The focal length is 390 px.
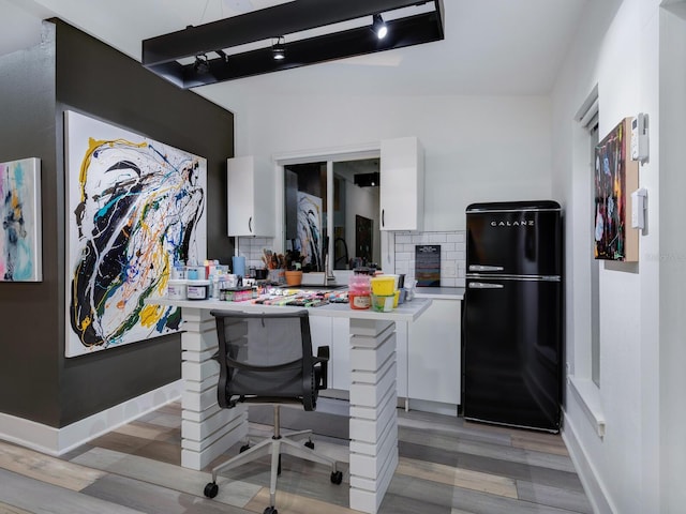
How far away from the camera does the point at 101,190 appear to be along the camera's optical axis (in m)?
2.75

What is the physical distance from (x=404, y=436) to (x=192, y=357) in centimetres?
156

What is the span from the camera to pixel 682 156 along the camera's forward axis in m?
1.25

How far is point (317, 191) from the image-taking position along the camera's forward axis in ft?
13.7

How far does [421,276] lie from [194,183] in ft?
7.60

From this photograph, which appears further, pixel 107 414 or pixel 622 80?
pixel 107 414

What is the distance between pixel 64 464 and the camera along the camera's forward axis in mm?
2383

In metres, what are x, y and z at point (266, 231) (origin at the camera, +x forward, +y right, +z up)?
(4.14, -0.82, 0.27)

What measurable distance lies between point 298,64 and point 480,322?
84.8 inches

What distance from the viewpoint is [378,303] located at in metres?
1.77

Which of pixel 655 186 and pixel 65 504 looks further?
pixel 65 504

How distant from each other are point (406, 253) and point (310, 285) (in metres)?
1.03

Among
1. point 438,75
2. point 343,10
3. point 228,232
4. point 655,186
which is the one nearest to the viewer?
point 655,186

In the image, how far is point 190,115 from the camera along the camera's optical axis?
11.9 ft

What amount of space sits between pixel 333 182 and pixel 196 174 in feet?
4.50

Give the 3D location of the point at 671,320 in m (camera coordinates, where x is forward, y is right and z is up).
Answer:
(1.25, 1.07, -0.21)

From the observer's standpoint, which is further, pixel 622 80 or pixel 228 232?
pixel 228 232

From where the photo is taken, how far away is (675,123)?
49.3 inches

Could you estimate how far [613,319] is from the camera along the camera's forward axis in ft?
5.73

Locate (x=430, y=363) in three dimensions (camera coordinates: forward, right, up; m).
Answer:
(3.10, 0.70, -0.86)

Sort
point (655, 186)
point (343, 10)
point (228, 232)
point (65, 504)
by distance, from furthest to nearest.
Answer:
point (228, 232), point (65, 504), point (343, 10), point (655, 186)

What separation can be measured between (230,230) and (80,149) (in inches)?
64.0

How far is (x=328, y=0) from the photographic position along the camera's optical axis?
157 cm
